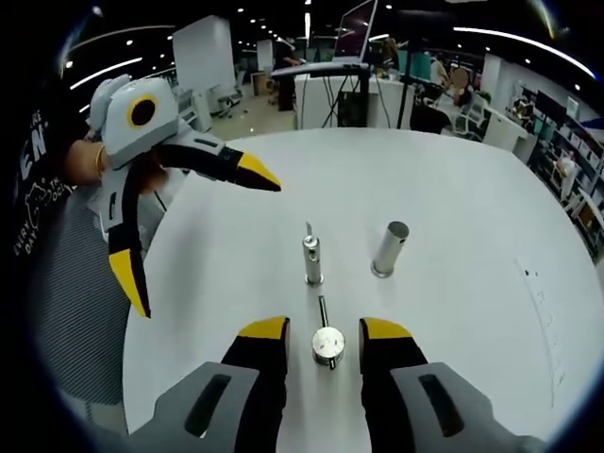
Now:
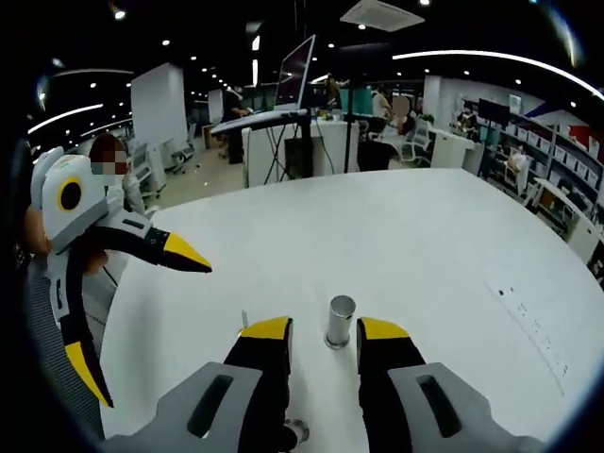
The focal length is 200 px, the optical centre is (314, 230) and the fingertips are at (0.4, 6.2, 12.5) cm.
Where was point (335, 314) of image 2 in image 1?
[390, 238]
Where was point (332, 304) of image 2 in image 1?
[389, 227]
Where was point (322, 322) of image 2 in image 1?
[370, 250]
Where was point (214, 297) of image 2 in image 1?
[269, 219]
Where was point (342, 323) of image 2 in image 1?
[394, 247]
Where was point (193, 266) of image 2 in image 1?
[264, 184]
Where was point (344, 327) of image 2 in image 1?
[394, 254]
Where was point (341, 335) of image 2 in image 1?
[388, 263]
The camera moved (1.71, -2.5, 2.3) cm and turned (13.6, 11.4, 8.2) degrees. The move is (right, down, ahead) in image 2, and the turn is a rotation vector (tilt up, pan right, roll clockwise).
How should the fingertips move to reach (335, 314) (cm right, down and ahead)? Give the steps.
Same point in image 1: (390, 238)
Lens distortion: too large to triangulate
Estimated depth ≈ 13.7 cm
Right of the camera ≈ 1.5 cm
Down from the camera ≈ 6.2 cm
Offset = (right, down, depth) - fingertips = (1.5, 6.2, 13.7) - (0.4, 6.2, 12.5) = (1.1, 0.0, 1.2) cm
Between the fingers? maybe
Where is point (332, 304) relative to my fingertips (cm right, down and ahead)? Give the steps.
Same point in image 1: (389, 227)
Lens distortion: too large to triangulate
Estimated depth ≈ 14.2 cm
Right of the camera ≈ 1.3 cm
Down from the camera ≈ 5.5 cm
Offset = (right, down, depth) - fingertips = (1.3, 5.5, 14.2) - (0.4, 6.2, 12.5) = (0.9, -0.7, 1.7) cm
Between the fingers? no
